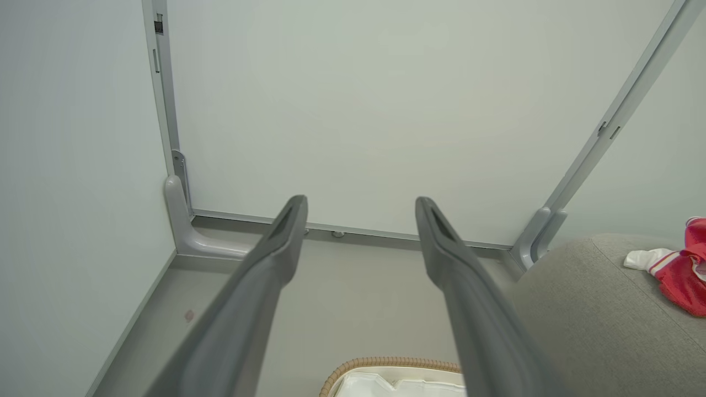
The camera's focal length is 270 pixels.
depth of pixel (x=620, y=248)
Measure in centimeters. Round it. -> 46 cm.
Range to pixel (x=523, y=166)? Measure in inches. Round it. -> Pixel (x=523, y=166) sits about 27 in away.
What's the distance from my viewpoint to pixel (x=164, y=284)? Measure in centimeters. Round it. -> Looks like 58 cm.
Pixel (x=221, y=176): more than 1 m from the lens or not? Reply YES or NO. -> NO.
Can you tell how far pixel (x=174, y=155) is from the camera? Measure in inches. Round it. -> Depth: 23 in.
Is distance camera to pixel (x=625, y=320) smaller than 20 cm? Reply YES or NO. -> NO.
